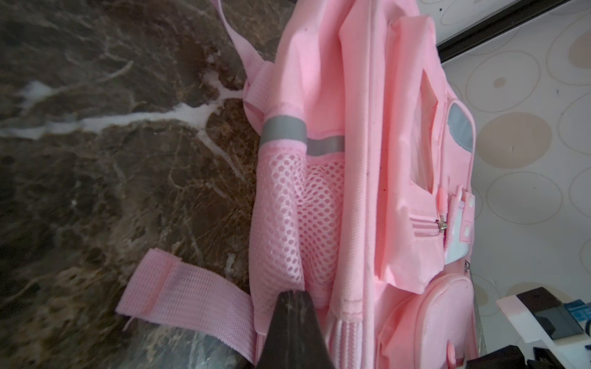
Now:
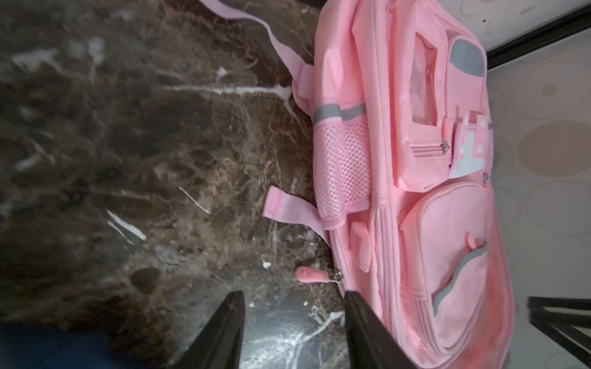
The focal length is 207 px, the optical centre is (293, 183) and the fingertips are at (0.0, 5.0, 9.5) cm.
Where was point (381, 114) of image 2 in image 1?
[367, 156]
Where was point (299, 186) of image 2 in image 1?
[238, 267]
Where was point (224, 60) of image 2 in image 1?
[49, 66]
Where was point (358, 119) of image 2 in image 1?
[330, 156]
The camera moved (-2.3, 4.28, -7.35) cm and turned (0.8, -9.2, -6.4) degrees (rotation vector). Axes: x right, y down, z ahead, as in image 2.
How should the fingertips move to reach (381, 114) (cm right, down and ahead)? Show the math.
In image 1: (367, 156)
Lens distortion: small
Corrected for the turn = (367, 156) rotated by (-0.8, 9.2, 6.4) degrees = (410, 168)
Shift in y = 168 - 114 = 54 px
Pixels from centre = 168 - 183 = -15 px
Depth = (focal length * move down - pixels from centre * move ahead) / shift = (207 * 4.28 - (-15) * (-7.35)) / 54 = (885.96 - 110.25) / 54 = 775.71 / 54 = 14.4 cm
Right of the camera: about 6.2 cm
Down from the camera: about -4.5 cm
From the fingertips = (right, down, depth) - fingertips = (6.2, -4.5, 14.4) - (0.0, 5.0, 9.5) = (6.2, -9.5, 4.9) cm
Would closing now pinch that exact spot? no
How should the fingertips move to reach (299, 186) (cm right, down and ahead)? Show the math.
In image 1: (238, 267)
Lens distortion: small
Corrected for the turn = (238, 267) rotated by (-0.8, 9.2, 6.4) degrees = (263, 263)
Shift in y = 263 - 186 = 77 px
Pixels from centre = 263 - 183 = 80 px
Depth = (focal length * move down - pixels from centre * move ahead) / shift = (207 * 4.28 - 80 * (-7.35)) / 77 = (885.96 - (-588)) / 77 = 1473.96 / 77 = 19.1 cm
Right of the camera = (x - centre x) * depth / focal length = (299 - 293) * 19.1 / 207 = 0.6 cm
Down from the camera = (y - centre y) * depth / focal length = (186 - 183) * 19.1 / 207 = 0.3 cm
From the fingertips = (right, down, depth) - fingertips = (0.6, 0.3, 19.1) - (0.0, 5.0, 9.5) = (0.6, -4.7, 9.6) cm
Would closing now pinch that exact spot? no
